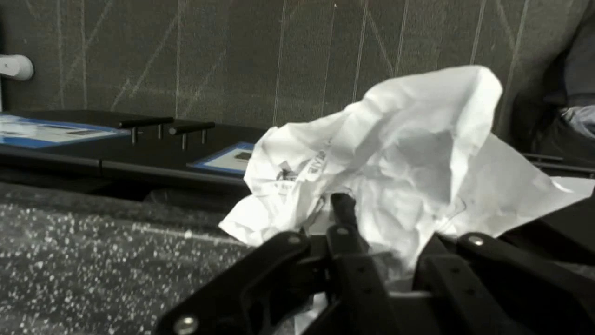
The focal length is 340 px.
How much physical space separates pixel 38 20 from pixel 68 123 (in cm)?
69.9

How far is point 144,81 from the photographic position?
3.478 feet

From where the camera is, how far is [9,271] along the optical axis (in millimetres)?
207

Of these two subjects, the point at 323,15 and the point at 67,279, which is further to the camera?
the point at 323,15

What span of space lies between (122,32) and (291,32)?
1.703 feet

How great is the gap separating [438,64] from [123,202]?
0.945 meters

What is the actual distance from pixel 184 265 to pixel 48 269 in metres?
0.086

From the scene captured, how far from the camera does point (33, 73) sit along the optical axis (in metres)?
1.102

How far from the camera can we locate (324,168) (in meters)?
0.154

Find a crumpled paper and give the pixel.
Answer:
(409, 181)

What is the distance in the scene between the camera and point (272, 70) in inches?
39.69

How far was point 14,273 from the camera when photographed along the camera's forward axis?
0.207 metres

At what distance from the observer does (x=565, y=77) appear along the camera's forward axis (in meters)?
0.817

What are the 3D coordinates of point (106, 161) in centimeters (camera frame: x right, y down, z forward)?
(-21.8, -0.9, 38.7)

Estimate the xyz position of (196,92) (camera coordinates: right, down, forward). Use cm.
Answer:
(-31.5, -23.6, 104.7)

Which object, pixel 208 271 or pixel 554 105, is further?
pixel 554 105

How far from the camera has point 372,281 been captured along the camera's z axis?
3.60 inches

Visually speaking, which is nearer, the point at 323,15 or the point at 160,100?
the point at 323,15
